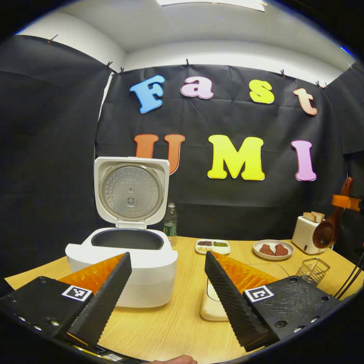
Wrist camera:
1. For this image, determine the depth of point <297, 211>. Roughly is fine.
About 30 in.
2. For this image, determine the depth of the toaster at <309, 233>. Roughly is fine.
About 18 in.
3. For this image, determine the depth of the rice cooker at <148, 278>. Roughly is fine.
About 9 in.
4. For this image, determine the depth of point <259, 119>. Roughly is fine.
About 33 in.
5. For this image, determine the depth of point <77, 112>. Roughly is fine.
About 30 in.
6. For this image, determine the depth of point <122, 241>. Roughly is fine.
About 17 in.
